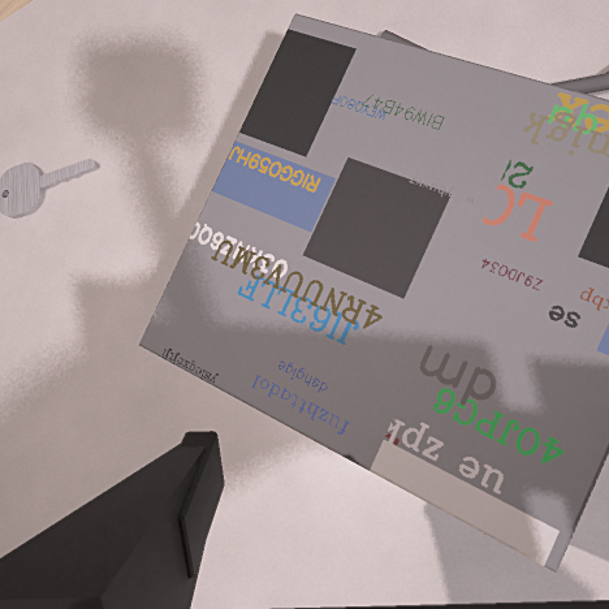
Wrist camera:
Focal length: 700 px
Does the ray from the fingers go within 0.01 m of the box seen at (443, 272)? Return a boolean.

False

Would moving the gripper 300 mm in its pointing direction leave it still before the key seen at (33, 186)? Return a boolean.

False

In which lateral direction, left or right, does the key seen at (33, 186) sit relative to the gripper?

Left

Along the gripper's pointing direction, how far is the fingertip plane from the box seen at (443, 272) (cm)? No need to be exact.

About 5 cm

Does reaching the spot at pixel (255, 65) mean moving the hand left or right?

Left

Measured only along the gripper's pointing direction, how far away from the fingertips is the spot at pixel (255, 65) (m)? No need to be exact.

About 0.17 m

